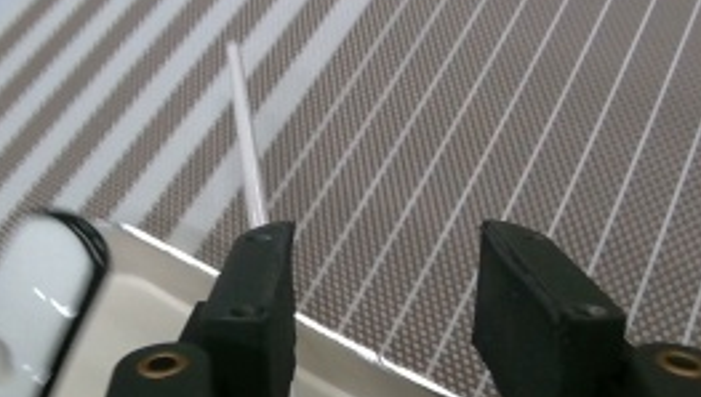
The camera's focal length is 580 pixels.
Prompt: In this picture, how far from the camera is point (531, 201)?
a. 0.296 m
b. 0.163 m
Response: b

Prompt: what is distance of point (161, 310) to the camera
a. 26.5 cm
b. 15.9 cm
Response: b

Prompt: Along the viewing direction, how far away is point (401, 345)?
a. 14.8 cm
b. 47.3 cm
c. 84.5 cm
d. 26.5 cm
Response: a

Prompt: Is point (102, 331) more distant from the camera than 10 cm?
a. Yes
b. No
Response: a

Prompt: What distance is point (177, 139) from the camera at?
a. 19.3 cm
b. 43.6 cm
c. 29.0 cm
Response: a

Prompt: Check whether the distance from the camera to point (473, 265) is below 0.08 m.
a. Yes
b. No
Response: b

